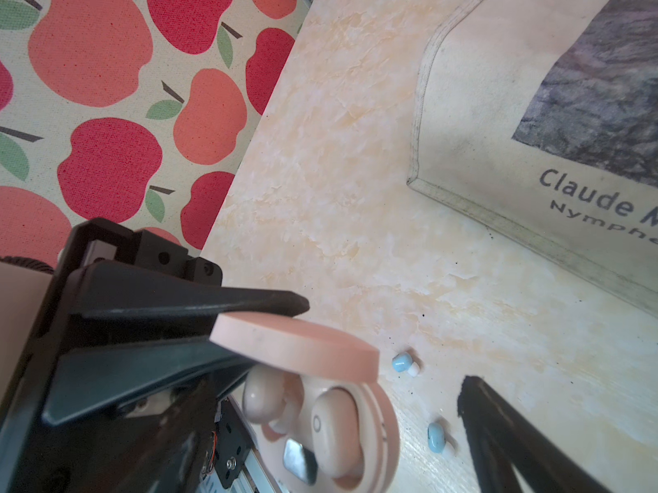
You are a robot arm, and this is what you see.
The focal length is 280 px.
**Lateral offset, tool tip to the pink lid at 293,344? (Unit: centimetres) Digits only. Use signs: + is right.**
-1.2

